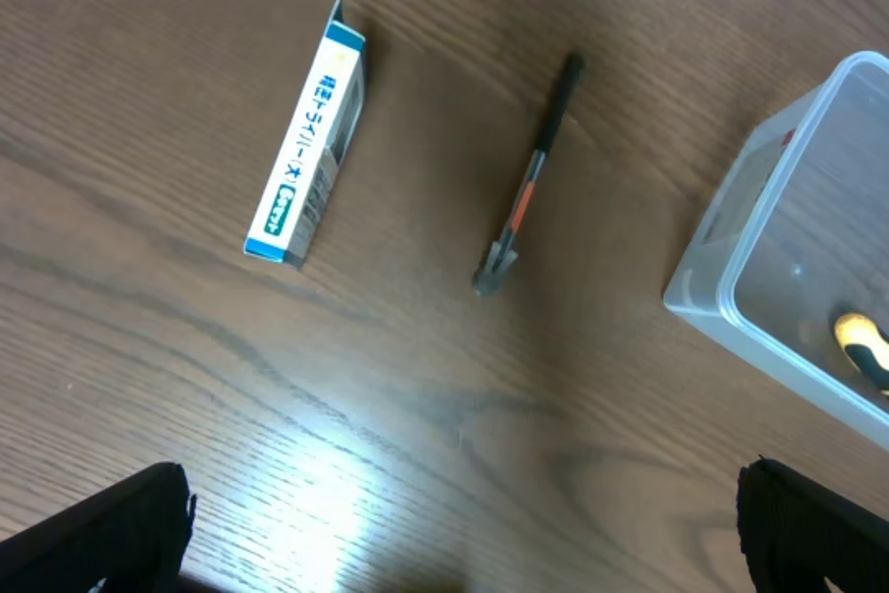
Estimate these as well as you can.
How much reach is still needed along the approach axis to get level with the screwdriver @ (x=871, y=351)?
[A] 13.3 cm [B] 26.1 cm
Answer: [B] 26.1 cm
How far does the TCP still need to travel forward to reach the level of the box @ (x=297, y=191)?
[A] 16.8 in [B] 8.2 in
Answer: [B] 8.2 in
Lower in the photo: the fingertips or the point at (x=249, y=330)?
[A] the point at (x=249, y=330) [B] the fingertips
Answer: [B] the fingertips
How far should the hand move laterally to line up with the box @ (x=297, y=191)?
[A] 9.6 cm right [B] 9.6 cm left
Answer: [B] 9.6 cm left
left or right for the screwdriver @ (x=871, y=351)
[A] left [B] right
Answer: [B] right
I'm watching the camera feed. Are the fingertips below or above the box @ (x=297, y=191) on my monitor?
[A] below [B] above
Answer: [A] below
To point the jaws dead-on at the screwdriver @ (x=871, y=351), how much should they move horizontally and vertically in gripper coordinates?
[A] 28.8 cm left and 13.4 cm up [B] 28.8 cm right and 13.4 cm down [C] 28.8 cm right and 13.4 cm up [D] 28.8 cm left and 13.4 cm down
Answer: [B] 28.8 cm right and 13.4 cm down
